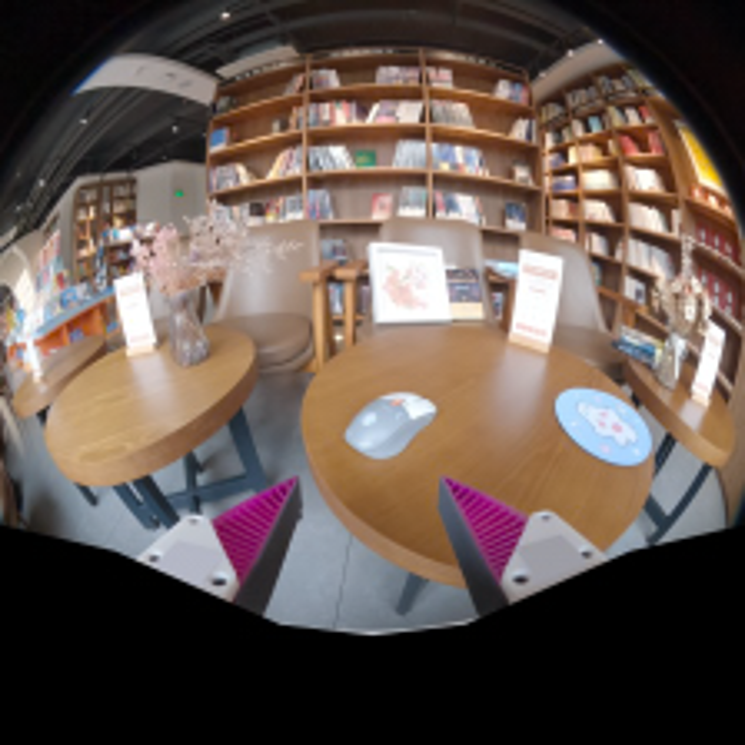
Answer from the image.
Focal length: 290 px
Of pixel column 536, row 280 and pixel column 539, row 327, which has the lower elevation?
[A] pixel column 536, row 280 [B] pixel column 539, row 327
B
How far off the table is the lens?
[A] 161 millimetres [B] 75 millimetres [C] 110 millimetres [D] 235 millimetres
D
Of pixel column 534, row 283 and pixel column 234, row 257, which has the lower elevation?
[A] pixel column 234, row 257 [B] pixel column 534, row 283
B
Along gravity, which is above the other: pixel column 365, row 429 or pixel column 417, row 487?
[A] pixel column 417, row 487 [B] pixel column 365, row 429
B
